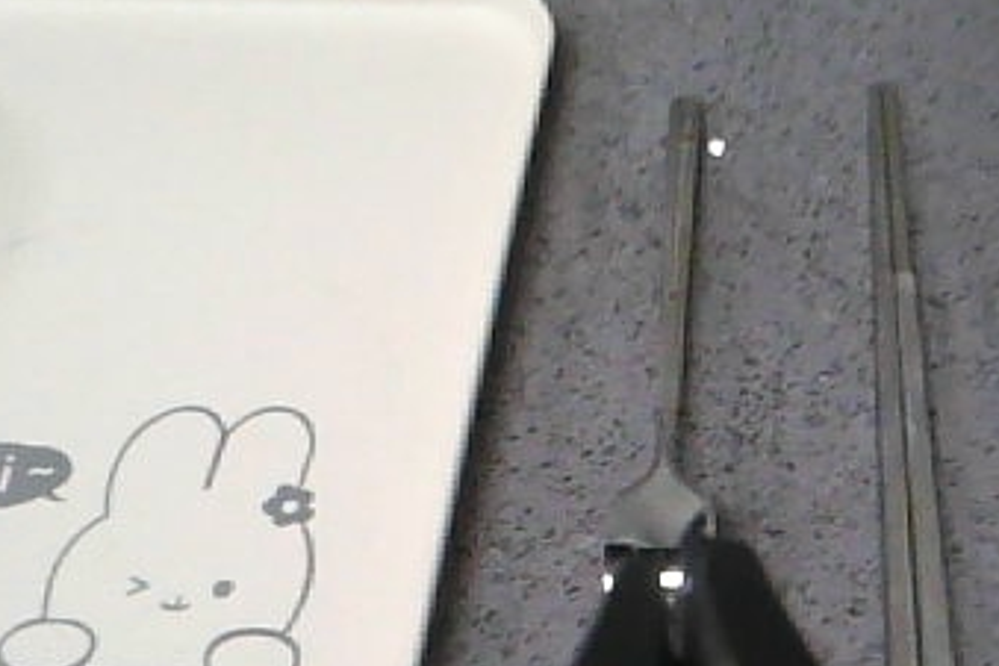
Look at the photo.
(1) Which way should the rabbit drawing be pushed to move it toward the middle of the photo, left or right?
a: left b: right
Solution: b
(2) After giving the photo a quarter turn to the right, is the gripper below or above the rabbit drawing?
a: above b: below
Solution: b
